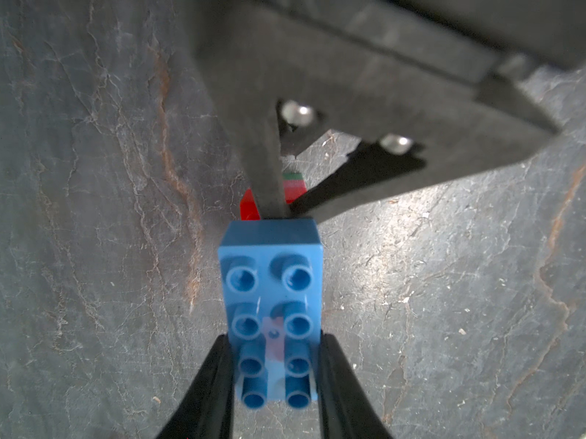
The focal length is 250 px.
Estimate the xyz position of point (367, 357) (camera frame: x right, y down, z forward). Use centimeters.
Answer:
(6.1, 10.9, 21.5)

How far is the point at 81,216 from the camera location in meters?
0.168

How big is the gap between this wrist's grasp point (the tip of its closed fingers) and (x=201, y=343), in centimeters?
14.3

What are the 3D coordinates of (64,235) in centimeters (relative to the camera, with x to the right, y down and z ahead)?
(-17.4, 1.1, 17.2)

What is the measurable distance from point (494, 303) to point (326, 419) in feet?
0.614

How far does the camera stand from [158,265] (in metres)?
0.183

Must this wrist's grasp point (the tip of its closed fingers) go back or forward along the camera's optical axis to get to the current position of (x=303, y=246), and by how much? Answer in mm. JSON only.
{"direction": "back", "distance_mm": 21}

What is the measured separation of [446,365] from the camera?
0.721ft

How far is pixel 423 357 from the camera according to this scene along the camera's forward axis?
217 millimetres

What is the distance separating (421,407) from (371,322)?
0.102 meters

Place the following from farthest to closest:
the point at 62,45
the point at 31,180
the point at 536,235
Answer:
the point at 536,235 > the point at 31,180 > the point at 62,45

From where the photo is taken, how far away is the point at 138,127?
15.1 centimetres

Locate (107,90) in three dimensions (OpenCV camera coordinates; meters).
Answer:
(-0.117, -0.076, 0.143)

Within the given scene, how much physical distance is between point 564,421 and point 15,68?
0.497m

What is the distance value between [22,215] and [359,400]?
0.244m

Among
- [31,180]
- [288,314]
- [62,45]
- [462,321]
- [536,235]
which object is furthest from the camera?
[462,321]

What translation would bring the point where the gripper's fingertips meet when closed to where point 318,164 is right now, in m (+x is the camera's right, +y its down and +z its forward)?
(0.024, -0.083, 0.067)

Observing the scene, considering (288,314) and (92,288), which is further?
(92,288)

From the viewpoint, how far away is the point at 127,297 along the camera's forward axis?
7.51 inches

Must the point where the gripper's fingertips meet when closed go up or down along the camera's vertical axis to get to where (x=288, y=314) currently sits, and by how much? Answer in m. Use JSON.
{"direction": "up", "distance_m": 0.021}

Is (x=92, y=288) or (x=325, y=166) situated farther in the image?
(x=92, y=288)

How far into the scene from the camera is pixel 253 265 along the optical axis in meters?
0.074

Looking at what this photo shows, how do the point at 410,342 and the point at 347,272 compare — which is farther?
the point at 410,342

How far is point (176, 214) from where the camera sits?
6.68 inches

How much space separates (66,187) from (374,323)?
0.250 metres

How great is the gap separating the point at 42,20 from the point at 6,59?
34 mm

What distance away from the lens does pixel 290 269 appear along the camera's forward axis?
0.073m
